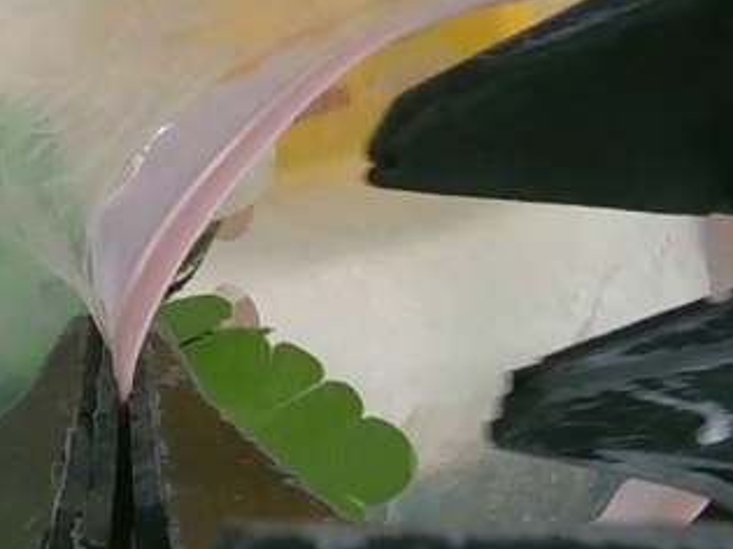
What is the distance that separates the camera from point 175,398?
10.6cm

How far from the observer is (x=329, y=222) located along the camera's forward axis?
1.720 ft

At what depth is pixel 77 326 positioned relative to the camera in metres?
0.13

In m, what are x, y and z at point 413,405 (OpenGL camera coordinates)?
(0.019, -0.068, -0.542)

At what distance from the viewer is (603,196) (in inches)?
7.02

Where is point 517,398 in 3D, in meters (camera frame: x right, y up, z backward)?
(0.016, -0.014, -0.124)

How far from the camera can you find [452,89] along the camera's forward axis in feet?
0.49

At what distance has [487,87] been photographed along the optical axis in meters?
0.15

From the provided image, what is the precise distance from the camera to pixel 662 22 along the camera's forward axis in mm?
152

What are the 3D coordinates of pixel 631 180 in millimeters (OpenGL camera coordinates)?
(42, 16, -178)

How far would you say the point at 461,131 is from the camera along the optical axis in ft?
0.51

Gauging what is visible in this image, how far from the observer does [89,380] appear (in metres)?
0.11

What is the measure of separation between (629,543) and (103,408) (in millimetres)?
76
